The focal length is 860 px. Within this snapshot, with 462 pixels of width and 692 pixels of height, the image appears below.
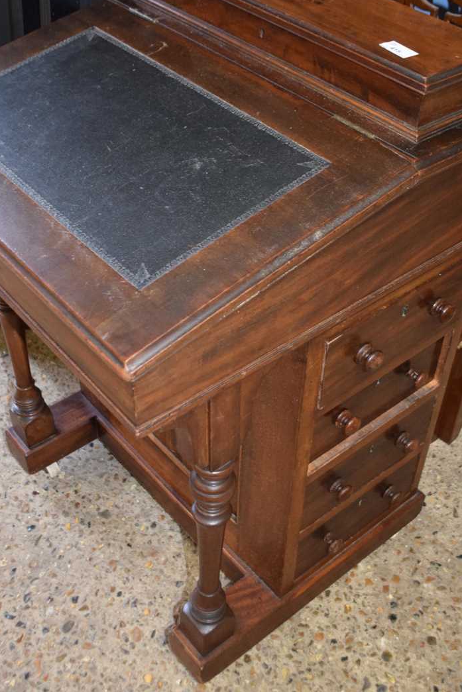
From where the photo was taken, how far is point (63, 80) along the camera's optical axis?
1.61 m

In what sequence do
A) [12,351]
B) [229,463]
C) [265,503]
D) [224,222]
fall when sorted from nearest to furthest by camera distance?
[224,222]
[229,463]
[265,503]
[12,351]

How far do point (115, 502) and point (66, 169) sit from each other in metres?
1.07

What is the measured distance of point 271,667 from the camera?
1.89 metres

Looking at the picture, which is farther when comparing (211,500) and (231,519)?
(231,519)

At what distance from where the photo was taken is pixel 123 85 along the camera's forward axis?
1575mm

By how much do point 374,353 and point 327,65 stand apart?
20.1 inches

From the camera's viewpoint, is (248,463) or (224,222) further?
(248,463)

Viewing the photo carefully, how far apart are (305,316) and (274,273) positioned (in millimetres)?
135

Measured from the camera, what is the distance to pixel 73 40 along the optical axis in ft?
5.61

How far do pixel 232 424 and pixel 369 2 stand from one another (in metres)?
0.83

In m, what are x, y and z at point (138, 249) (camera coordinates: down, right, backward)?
(-0.14, -0.14, -1.26)

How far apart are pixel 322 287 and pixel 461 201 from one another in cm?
35

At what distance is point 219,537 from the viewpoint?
162 cm

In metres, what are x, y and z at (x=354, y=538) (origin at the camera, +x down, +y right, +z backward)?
(0.45, 0.29, -2.03)

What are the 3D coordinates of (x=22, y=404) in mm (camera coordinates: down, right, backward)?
(147, -528, -2195)

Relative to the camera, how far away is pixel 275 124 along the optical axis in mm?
1426

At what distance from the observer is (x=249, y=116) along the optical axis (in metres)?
1.45

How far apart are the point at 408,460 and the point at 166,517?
0.63 meters

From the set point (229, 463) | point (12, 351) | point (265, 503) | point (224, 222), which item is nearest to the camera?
point (224, 222)

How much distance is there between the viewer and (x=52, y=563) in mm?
2077

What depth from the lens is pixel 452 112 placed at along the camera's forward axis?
1.39 metres

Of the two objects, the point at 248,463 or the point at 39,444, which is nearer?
the point at 248,463
